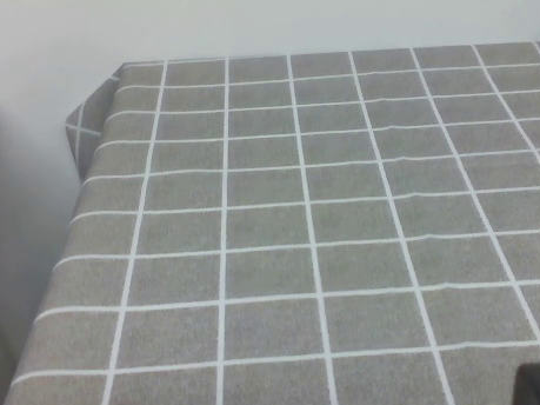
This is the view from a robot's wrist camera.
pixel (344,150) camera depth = 18.2 inches
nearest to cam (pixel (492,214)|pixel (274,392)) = pixel (274,392)
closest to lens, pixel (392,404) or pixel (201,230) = pixel (392,404)
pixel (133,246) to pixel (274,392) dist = 5.1 inches
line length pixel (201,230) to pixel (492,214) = 6.5 inches
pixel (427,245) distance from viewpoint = 15.0 inches
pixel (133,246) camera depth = 15.5 inches
